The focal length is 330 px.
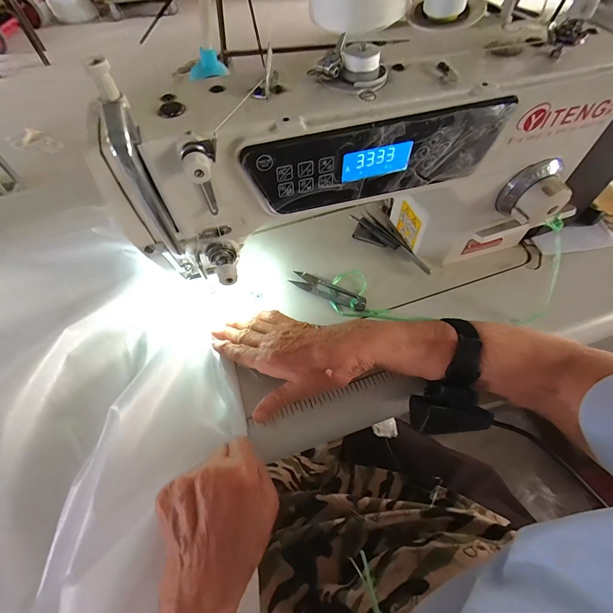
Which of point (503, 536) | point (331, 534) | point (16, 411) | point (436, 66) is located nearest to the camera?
point (436, 66)

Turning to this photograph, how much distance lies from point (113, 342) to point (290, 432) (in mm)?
200

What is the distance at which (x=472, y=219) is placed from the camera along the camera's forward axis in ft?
1.18

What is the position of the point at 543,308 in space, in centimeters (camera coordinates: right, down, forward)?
(26.0, 0.2, 35.9)

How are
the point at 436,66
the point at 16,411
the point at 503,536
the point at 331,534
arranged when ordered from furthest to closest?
the point at 331,534 > the point at 503,536 > the point at 16,411 > the point at 436,66

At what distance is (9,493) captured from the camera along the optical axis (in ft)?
0.88

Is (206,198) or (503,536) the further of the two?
(503,536)

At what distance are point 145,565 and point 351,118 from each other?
14.04 inches

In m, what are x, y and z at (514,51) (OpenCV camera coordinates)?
(0.162, -0.199, 0.254)

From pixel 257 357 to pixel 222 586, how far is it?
16.8cm

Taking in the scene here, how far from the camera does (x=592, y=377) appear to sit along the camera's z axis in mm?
278

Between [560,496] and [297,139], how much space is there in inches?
39.22

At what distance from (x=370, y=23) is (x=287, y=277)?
42.6cm

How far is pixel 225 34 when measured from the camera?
5.416 feet

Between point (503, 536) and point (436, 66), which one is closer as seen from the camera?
point (436, 66)

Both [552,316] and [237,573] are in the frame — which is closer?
[237,573]

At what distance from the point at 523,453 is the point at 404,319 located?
69.7 centimetres

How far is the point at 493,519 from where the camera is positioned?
0.40 metres

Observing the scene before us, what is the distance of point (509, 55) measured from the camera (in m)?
0.26

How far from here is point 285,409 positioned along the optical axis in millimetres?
326

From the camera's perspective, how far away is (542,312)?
1.174 ft

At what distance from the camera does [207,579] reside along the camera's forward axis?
20.8cm

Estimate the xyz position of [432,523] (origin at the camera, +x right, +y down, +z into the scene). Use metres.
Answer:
(0.155, 0.266, 0.401)
